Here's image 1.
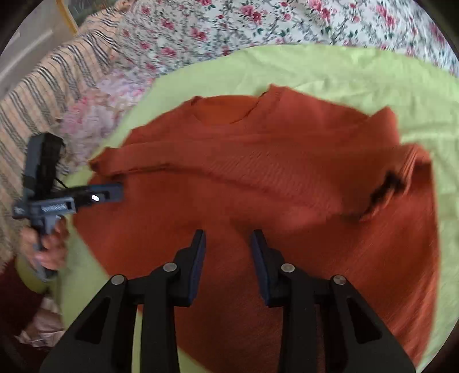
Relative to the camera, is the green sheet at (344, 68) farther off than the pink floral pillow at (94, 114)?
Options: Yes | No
No
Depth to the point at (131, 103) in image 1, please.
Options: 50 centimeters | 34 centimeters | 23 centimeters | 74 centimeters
50 centimeters
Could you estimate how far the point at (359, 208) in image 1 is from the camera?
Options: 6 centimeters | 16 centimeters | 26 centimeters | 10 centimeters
10 centimeters
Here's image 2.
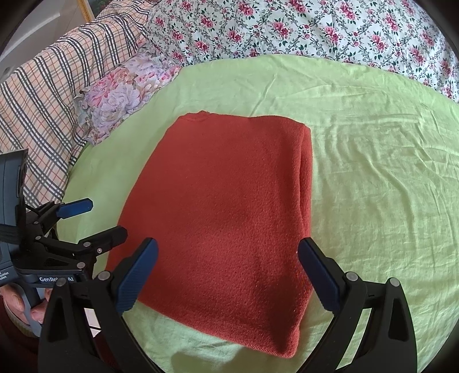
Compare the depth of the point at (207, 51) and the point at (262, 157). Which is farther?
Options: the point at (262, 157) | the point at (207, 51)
the point at (207, 51)
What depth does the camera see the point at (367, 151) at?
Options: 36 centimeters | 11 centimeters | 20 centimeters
20 centimeters
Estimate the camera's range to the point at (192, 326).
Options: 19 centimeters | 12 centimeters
12 centimeters
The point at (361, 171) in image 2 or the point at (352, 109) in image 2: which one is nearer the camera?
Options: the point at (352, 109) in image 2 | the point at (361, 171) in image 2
the point at (361, 171) in image 2
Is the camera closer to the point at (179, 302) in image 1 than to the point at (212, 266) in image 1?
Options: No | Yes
Yes
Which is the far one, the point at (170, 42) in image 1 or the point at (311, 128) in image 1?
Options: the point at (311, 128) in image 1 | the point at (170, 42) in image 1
the point at (170, 42) in image 1
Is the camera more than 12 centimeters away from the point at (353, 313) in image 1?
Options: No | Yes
No
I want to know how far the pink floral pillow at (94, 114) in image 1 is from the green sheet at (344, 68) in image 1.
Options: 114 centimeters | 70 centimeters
70 centimeters
